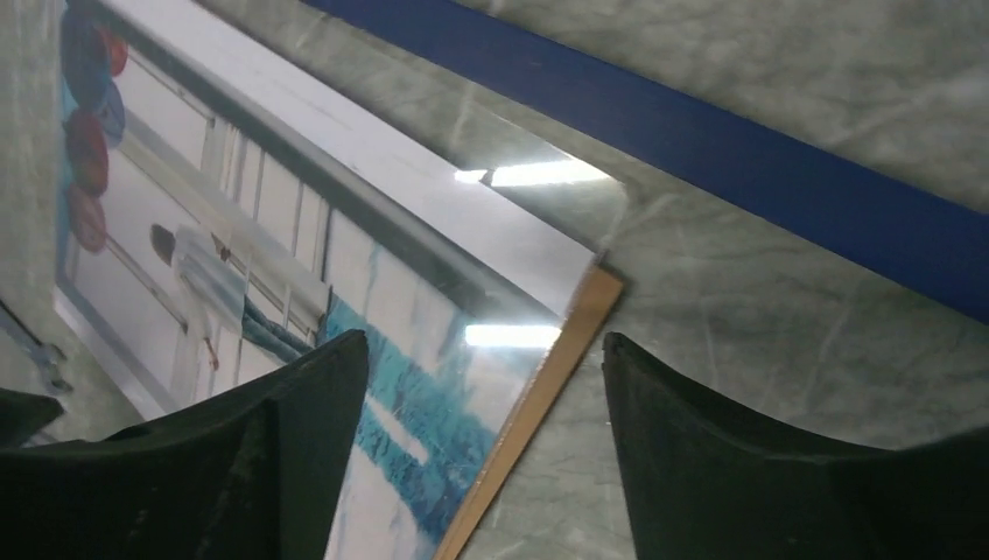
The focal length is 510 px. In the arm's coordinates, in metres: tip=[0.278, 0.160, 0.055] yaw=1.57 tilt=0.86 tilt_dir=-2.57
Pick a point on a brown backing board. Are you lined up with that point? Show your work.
Brown backing board: at (598, 291)
Spot straight below the gripper: (545, 314)
Offset right in the picture ≈ 0.019 m
Offset up in the picture ≈ 0.010 m
Picture right, in the arm's axes = (cos(yaw), sin(yaw)) = (cos(1.57), sin(1.57)) = (0.001, 1.000)
Picture up, in the arm's axes = (-sin(yaw), cos(yaw)) = (-1.000, 0.001)
Move = offset right · picture right + offset up · picture up = 0.019 · (0.001, 1.000) + 0.010 · (-1.000, 0.001) = (-0.010, 0.019) m
New position = tip + move = (0.278, 0.160) + (-0.010, 0.019) = (0.268, 0.179) m
Length of the move = √((-0.010)² + 0.019²) = 0.021 m
Lined up (within 0.02 m)? 0.021 ≥ 0.02, so no
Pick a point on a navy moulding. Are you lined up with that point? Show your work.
Navy moulding: at (895, 228)
Spot straight below the gripper: (545, 314)
Offset right in the picture ≈ 0.095 m
Offset up in the picture ≈ 0.035 m
Picture right, in the arm's axes = (cos(yaw), sin(yaw)) = (cos(1.57), sin(1.57)) = (0.001, 1.000)
Picture up, in the arm's axes = (-sin(yaw), cos(yaw)) = (-1.000, 0.001)
Move = offset right · picture right + offset up · picture up = 0.095 · (0.001, 1.000) + 0.035 · (-1.000, 0.001) = (-0.035, 0.095) m
New position = tip + move = (0.278, 0.160) + (-0.035, 0.095) = (0.243, 0.255) m
Length of the move = √((-0.035)² + 0.095²) = 0.101 m
Lined up (within 0.02 m)? 0.101 ≥ 0.02, so no
